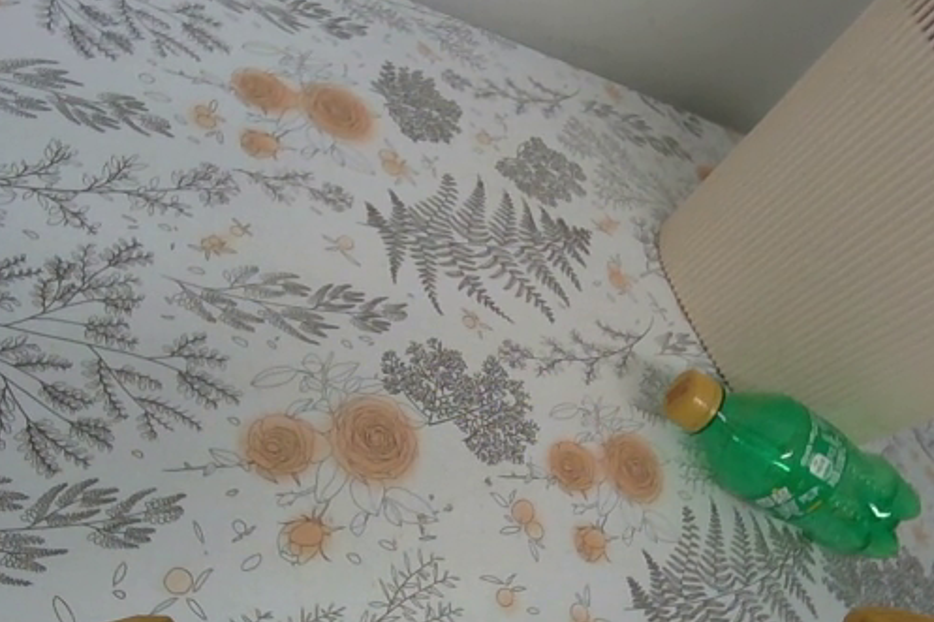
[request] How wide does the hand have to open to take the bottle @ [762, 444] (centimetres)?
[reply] 5.9
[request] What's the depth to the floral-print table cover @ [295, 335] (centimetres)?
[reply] 32.6
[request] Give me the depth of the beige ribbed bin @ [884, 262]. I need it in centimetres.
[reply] 37.5
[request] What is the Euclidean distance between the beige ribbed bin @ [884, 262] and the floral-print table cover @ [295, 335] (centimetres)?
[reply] 29.3
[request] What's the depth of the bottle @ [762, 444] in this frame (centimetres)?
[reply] 38.6
